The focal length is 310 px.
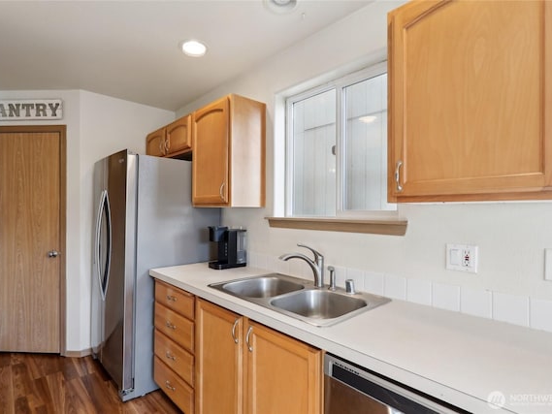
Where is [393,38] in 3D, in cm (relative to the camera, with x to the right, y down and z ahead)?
(43, -62, 115)

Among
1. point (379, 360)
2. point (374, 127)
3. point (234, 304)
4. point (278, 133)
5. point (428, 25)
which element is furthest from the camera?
point (278, 133)

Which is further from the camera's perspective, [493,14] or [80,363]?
[80,363]

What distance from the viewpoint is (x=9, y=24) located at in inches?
65.8

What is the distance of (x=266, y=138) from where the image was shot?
7.04ft

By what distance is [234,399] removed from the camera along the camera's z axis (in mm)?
1404

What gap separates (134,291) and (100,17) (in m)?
1.63

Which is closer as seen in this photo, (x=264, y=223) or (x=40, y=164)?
(x=264, y=223)

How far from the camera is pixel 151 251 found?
82.0 inches

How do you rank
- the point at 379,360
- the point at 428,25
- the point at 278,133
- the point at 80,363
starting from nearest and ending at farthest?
1. the point at 379,360
2. the point at 428,25
3. the point at 278,133
4. the point at 80,363

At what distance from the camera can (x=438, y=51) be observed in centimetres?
103

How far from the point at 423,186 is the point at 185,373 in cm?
161

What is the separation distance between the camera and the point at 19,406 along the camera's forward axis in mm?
1919

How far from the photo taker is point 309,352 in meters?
1.07

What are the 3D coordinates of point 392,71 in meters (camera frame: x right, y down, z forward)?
(0.43, -0.50, 1.15)

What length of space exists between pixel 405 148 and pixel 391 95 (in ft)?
0.69

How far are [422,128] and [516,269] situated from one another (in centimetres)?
62

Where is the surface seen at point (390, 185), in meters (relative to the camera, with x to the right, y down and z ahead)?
(0.43, -0.08, 1.16)

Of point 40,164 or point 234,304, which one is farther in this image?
point 40,164

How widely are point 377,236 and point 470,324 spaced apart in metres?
0.53

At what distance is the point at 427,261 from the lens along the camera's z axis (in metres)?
1.37

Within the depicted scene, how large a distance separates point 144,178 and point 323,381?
1.65 meters

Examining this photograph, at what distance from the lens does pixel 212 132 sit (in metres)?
2.08
